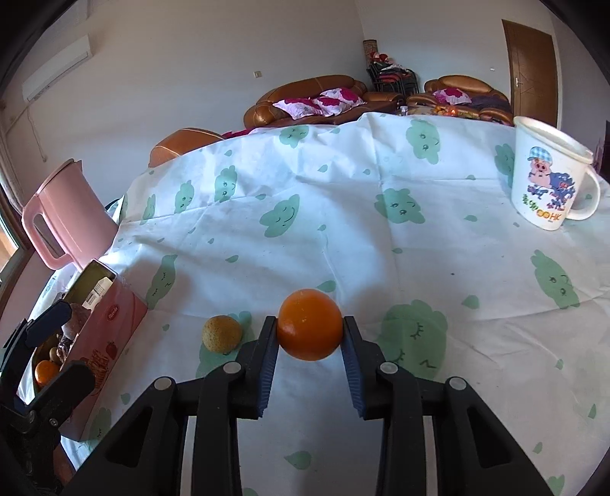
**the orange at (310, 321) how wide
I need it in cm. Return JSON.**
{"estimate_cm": 3.0}

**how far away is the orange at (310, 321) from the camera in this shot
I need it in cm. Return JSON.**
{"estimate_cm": 10.2}

